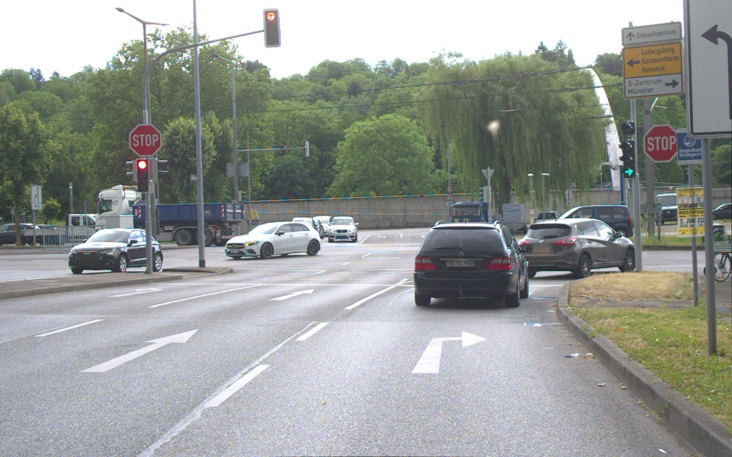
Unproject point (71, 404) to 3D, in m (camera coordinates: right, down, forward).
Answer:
(-2.33, 1.43, 10.42)

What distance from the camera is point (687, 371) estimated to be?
11.2 metres

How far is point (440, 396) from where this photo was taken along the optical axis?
35.2 ft

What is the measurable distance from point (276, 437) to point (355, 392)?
214 cm

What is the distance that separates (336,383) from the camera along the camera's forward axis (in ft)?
38.3

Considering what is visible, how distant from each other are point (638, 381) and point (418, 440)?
125 inches

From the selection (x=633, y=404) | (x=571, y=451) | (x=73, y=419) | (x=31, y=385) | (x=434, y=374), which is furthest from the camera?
(x=434, y=374)

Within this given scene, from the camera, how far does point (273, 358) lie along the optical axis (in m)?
13.7

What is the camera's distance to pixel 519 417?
9.66 meters

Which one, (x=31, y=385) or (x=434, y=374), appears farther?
(x=434, y=374)

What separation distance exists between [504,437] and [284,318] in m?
11.1

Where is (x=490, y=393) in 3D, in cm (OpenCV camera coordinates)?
(108, 144, 1114)

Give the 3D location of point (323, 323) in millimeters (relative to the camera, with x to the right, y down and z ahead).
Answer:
(-565, 1415, 18568)

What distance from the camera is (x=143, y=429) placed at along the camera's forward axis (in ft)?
30.0

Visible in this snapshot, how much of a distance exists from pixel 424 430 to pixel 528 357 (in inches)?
196

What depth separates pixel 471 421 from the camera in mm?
9500

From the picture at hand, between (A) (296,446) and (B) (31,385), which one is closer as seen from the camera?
(A) (296,446)

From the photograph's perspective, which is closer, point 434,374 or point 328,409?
point 328,409

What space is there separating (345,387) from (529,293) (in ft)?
46.2

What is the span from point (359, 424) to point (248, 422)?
2.66ft

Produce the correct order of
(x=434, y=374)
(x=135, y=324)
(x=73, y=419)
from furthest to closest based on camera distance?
(x=135, y=324) → (x=434, y=374) → (x=73, y=419)

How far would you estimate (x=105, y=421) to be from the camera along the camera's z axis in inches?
372

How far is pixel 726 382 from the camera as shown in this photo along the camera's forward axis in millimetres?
10361
